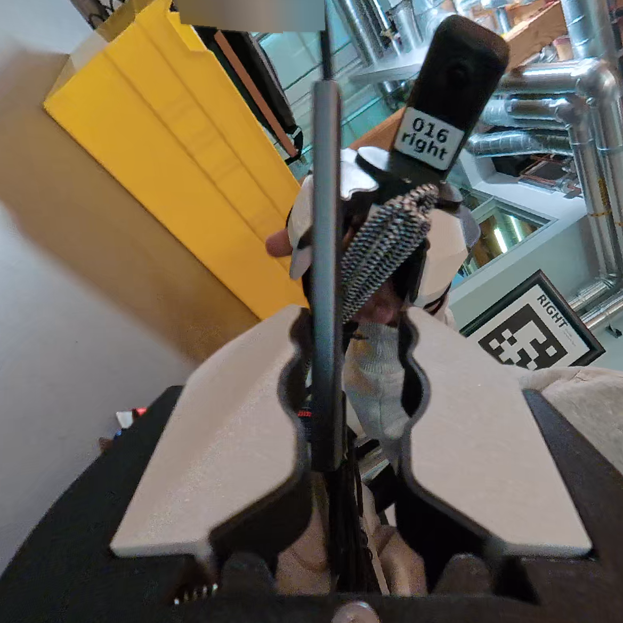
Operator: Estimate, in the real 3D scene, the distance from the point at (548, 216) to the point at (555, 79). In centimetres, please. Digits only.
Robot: 116.6
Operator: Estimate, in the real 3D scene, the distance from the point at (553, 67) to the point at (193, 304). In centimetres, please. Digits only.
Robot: 306.4
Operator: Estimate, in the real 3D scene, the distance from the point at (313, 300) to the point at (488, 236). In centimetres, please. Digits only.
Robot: 488.3
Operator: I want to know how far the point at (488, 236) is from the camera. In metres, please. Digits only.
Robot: 4.530
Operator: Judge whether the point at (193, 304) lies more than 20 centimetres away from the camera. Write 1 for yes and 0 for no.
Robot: 1
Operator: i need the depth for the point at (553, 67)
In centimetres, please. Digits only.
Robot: 251.0
